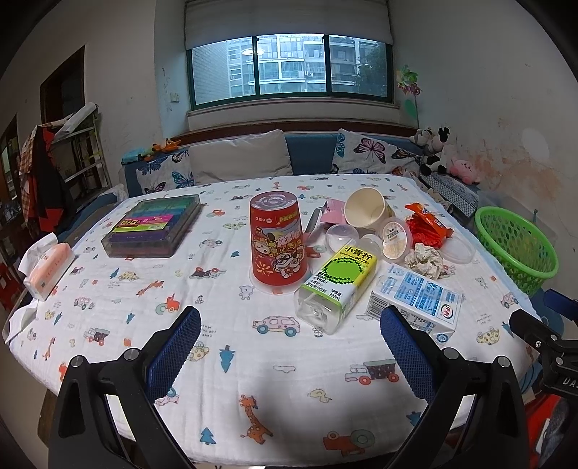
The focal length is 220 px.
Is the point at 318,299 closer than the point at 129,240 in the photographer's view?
Yes

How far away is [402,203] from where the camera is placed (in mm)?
499

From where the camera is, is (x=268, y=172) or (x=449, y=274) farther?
(x=268, y=172)

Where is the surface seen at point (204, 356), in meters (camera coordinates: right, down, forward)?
(-0.093, 0.123, 0.211)

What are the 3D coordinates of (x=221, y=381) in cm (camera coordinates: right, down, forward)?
(-6.8, 13.8, 18.7)

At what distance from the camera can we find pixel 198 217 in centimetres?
49.2

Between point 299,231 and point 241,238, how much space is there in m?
0.174

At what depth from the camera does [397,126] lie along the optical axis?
1.459m

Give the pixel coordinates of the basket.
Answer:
(517, 249)

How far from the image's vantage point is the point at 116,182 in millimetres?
1428

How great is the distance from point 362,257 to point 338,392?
0.164 m

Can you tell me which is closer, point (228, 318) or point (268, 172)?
point (228, 318)

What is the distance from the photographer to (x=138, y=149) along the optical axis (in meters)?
1.301

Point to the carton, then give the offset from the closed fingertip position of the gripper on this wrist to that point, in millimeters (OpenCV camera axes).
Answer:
[415, 301], offset (138, 26, 75)

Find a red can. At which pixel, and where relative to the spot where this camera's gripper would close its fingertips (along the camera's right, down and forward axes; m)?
[278,244], offset (-0.011, -0.037, 0.125)

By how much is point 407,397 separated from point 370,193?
11.57 inches

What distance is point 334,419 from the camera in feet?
0.496

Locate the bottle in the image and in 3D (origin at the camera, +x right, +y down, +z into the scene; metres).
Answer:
(336,285), at (0.052, 0.043, 0.234)

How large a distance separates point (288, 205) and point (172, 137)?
1.745m

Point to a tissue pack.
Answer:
(47, 265)

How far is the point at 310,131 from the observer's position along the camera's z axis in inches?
58.14

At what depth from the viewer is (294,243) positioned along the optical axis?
0.264 m
